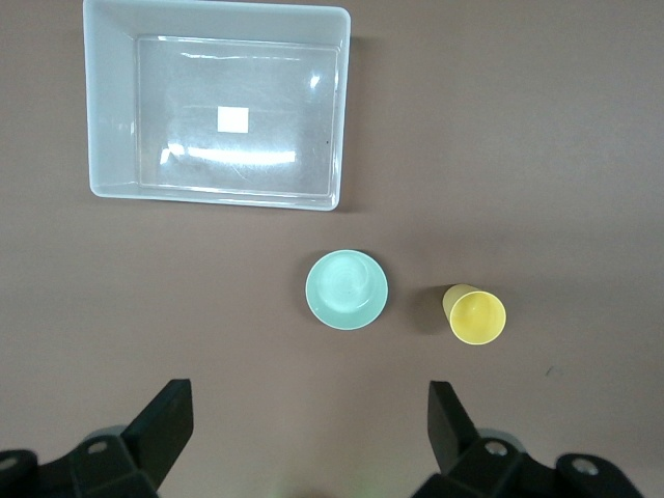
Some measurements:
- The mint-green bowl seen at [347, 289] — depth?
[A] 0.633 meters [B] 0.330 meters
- A
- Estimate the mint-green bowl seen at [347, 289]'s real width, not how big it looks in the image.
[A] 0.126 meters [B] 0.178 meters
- A
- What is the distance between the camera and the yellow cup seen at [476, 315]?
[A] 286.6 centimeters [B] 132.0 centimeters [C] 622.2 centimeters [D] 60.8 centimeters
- D
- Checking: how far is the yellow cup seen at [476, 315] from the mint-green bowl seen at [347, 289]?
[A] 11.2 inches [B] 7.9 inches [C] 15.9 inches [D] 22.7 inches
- B
